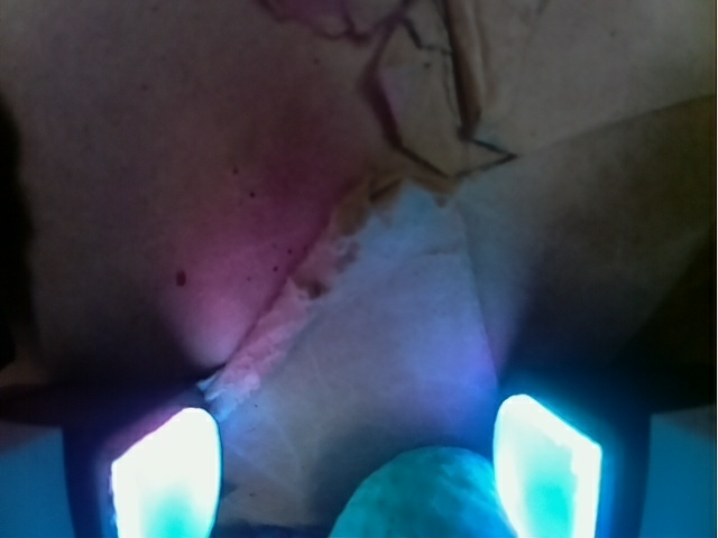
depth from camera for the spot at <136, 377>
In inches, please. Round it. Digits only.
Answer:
2
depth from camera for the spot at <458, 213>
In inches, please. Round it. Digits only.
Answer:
2
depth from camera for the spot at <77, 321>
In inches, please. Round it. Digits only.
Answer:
2
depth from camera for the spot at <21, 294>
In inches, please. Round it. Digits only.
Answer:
2
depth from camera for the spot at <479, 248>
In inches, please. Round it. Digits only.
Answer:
2
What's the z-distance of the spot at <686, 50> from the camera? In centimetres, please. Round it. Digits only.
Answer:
4
